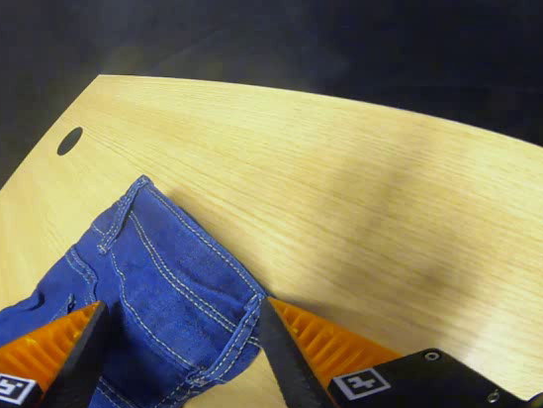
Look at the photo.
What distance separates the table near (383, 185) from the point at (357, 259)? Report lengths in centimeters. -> 5.1 centimeters
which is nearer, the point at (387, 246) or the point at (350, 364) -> the point at (350, 364)
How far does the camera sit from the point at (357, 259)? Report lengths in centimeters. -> 16.7 centimeters
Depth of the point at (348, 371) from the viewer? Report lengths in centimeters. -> 9.2 centimeters
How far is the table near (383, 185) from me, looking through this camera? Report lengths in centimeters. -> 18.1 centimeters
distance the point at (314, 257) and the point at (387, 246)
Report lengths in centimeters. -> 4.2 centimeters
